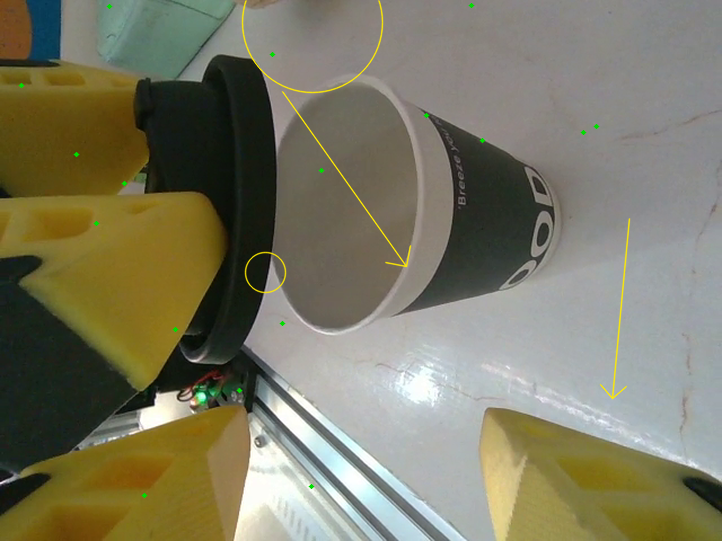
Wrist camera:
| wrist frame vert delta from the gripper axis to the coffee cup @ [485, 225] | 0.7 in up |
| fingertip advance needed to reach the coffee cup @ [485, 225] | 2.8 in |
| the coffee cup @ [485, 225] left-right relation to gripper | right |
